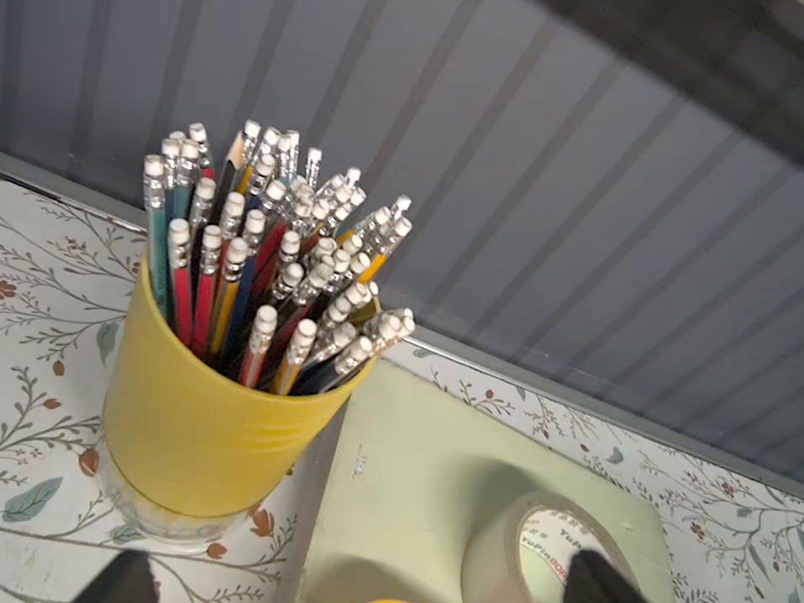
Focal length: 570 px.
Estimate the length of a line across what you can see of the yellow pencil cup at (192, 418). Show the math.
Real size: about 9.2 cm
Edges: (110, 382), (292, 463)
Size in pixels = sqrt((292 - 110)^2 + (463 - 382)^2) = 199 px
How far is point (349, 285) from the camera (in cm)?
23.8
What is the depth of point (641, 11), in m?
0.375
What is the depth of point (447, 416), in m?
0.414
